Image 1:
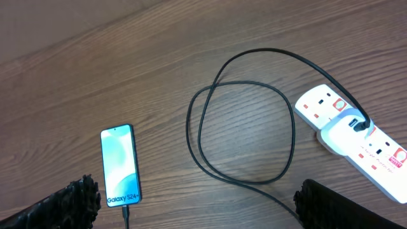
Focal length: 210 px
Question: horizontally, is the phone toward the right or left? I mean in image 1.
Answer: Left

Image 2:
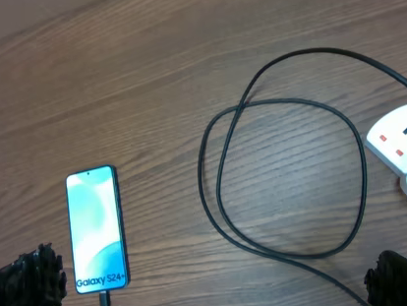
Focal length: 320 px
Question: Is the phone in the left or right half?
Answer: Left

